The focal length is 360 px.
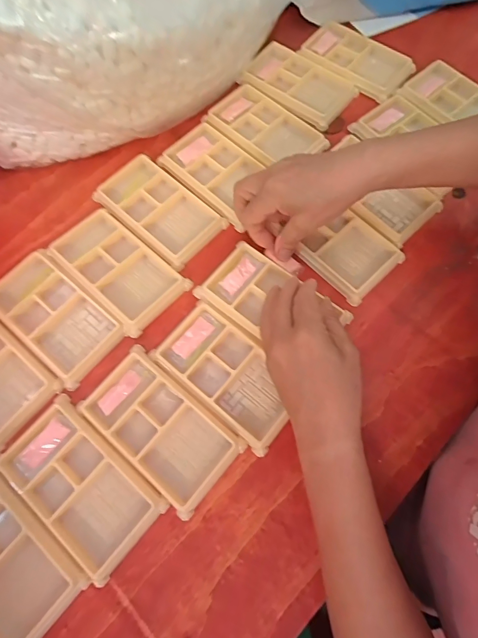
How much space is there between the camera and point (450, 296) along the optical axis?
0.357m

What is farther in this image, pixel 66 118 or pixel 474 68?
pixel 474 68

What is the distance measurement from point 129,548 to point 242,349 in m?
0.192

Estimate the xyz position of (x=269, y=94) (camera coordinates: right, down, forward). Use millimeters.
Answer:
(38, -277, 441)

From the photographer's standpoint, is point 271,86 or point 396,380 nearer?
point 396,380

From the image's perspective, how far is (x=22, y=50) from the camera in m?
0.292

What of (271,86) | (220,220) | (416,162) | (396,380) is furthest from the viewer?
(271,86)

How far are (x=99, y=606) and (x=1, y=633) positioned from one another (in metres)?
0.070

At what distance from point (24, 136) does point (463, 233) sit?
47.6 centimetres

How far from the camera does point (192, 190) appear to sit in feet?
1.308

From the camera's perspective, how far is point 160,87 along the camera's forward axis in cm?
35.7

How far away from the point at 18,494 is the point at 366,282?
14.39 inches

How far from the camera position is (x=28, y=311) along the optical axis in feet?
1.153

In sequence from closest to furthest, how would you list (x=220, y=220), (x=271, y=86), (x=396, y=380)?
(x=396, y=380) → (x=220, y=220) → (x=271, y=86)

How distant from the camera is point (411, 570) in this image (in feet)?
1.042

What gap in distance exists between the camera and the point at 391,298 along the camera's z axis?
0.360m

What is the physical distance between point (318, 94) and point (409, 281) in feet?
0.881

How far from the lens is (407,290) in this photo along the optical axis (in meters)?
0.362

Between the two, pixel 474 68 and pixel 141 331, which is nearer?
pixel 141 331

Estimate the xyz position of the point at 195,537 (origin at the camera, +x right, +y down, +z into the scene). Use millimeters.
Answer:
(-36, 179, 293)

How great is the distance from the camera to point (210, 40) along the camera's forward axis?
351mm

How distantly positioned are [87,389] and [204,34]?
353 millimetres

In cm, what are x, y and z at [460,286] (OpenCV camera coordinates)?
(22.4, -3.3, 36.0)
